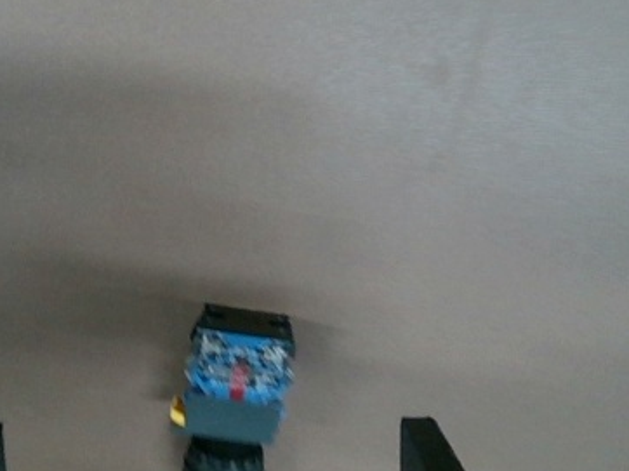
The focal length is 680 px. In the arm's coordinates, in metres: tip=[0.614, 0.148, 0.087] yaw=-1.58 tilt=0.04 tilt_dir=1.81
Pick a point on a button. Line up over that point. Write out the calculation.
Button: at (235, 423)
Where the gripper would land: (219, 342)
Gap right in the image ≈ 0.005 m
Gap up in the image ≈ -0.027 m
Image right, in the arm's axes = (cos(yaw), sin(yaw)) = (cos(-1.58), sin(-1.58)) = (-0.009, -1.000)
Image up, in the arm's axes = (-sin(yaw), cos(yaw)) = (1.000, -0.009)
Move = gap right · image right + gap up · image up = 0.005 · (-0.009, -1.000) + (-0.027) · (1.000, -0.009) = (-0.027, -0.005) m
Target = tip + move = (0.614, 0.148) + (-0.027, -0.005) = (0.587, 0.143) m
Distance to move = √((-0.027)² + (-0.005)²) = 0.027 m
Lined up before the move (within 0.02 m)? 0.027 ≥ 0.02, so no
